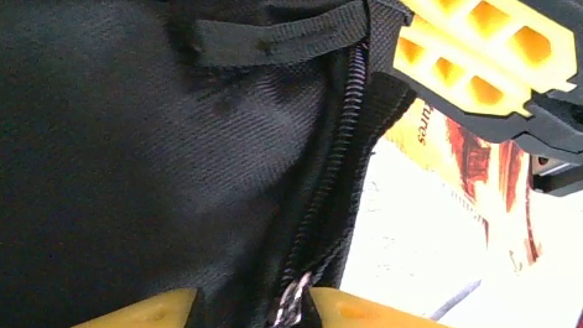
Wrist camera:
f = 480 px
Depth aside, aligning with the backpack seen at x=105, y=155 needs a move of 0.028 meters left and 0.029 meters up.
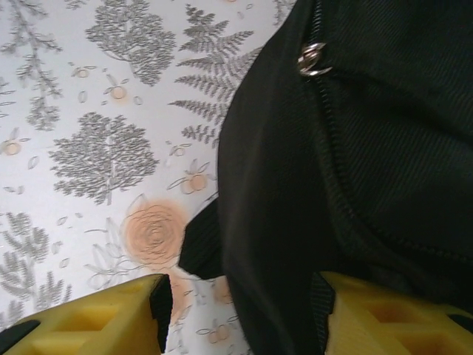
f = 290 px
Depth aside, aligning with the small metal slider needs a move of 0.019 meters right and 0.069 meters up.
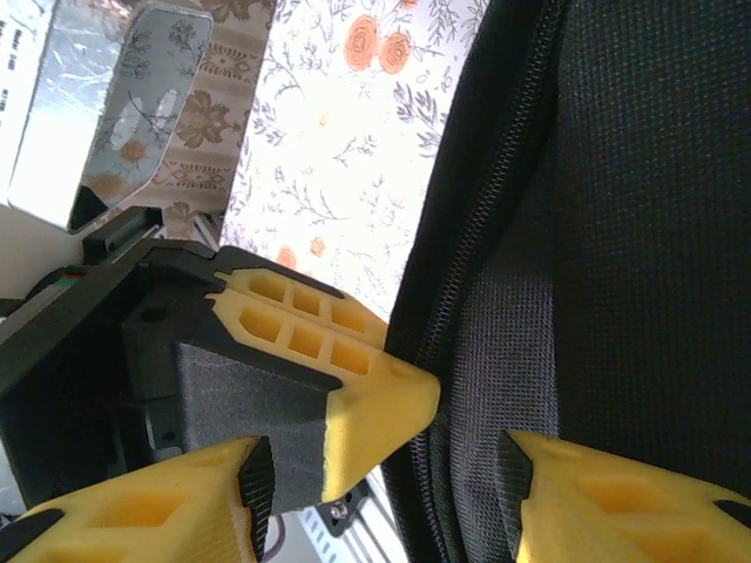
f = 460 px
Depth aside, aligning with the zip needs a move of 0.026 meters right and 0.041 meters up.
